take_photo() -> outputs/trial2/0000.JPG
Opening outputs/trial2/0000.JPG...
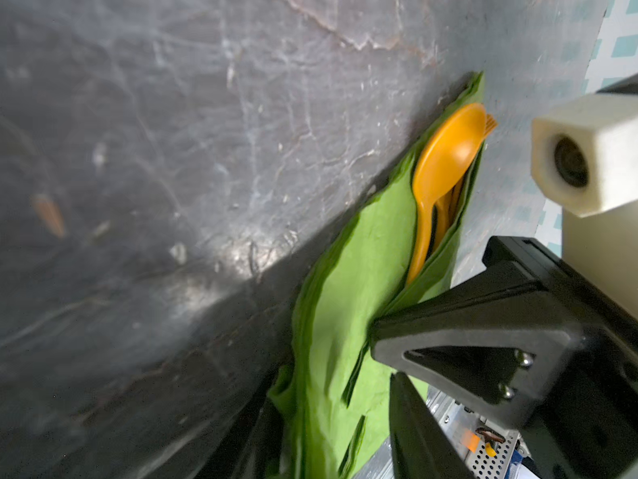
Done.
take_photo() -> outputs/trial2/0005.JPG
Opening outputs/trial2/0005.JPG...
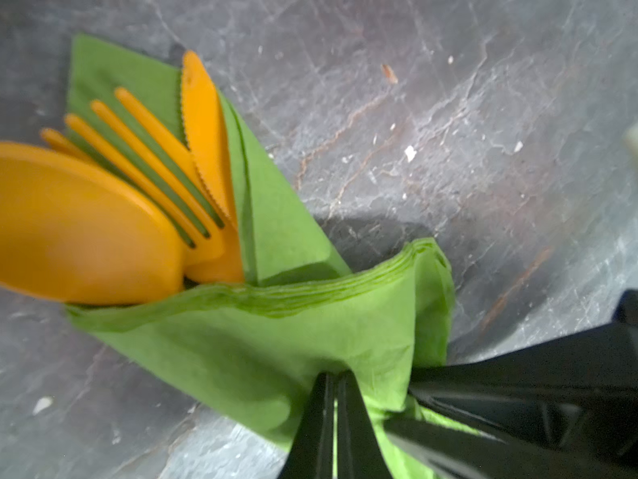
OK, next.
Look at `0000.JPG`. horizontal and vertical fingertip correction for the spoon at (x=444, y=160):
Right 5 cm, then up 6 cm.
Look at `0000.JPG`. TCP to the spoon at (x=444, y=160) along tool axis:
6 cm.
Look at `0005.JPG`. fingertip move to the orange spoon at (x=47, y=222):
Left 6 cm, then up 6 cm, then back 0 cm.
